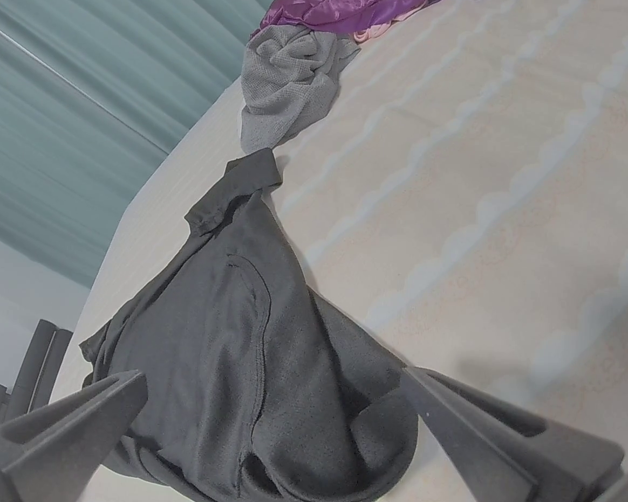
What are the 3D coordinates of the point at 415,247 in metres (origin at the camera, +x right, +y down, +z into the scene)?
(0.063, -0.002, 0.171)

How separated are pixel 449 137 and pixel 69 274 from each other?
286.9 cm

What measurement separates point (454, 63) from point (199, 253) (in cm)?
36.8

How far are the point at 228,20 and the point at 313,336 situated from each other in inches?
62.95

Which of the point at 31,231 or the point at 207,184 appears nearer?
the point at 207,184

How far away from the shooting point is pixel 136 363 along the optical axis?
1.029 feet

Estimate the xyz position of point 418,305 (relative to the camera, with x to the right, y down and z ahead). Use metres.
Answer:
(0.058, 0.030, 0.153)

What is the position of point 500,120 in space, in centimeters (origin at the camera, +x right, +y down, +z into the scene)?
(13.4, -8.8, 16.8)

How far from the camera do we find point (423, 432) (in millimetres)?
118

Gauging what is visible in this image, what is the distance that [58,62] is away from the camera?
0.93 m

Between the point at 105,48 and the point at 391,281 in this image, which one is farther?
the point at 105,48

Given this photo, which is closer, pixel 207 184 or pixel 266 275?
pixel 266 275

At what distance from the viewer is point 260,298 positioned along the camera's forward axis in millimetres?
219

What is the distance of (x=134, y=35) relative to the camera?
3.295ft

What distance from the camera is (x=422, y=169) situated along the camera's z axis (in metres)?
0.20

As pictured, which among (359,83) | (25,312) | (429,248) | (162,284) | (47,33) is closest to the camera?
(429,248)

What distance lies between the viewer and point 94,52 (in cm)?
97.9

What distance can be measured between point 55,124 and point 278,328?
1961mm

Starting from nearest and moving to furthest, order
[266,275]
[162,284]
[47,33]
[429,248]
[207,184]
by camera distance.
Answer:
[429,248], [266,275], [162,284], [207,184], [47,33]

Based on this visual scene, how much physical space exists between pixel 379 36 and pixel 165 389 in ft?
1.79

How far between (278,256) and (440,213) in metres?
0.13

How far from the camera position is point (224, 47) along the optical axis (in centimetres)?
119.9

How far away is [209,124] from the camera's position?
0.86m
